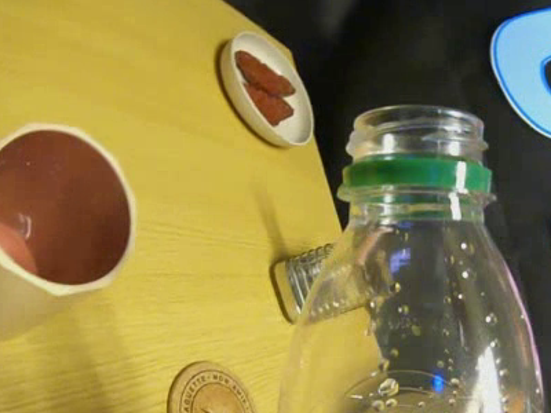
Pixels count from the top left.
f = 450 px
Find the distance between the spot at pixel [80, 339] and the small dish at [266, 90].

I get 53.3 cm.

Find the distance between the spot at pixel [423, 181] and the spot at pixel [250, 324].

I get 35.2 cm.

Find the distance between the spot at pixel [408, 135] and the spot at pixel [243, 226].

I get 41.8 cm.

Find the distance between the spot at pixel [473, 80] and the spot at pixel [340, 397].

I get 72.2 cm.

